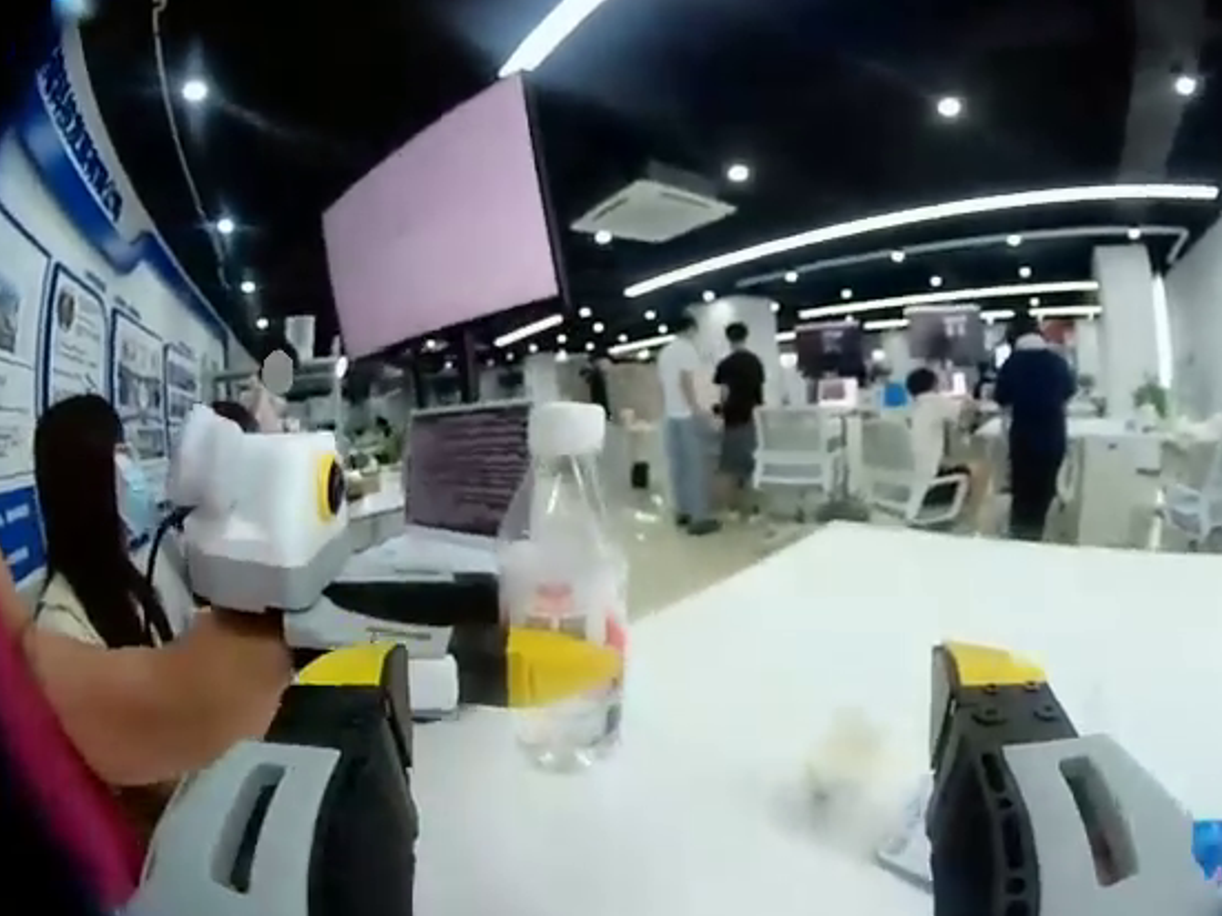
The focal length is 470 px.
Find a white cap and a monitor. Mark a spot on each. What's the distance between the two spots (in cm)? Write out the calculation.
White cap: at (562, 431), depth ≈ 18.2 cm
Monitor: at (440, 242), depth ≈ 60.7 cm
Gap in the image plane ≈ 42.3 cm
Depth gap = 60.7 - 18.2 = 42.5 cm
Total distance = sqrt(gap in the image plane^2 + depth gap^2) = sqrt(42.3^2 + 42.5^2) = 60.0 cm
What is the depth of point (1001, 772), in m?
0.05
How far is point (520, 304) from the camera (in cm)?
59.4
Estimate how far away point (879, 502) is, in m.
2.54
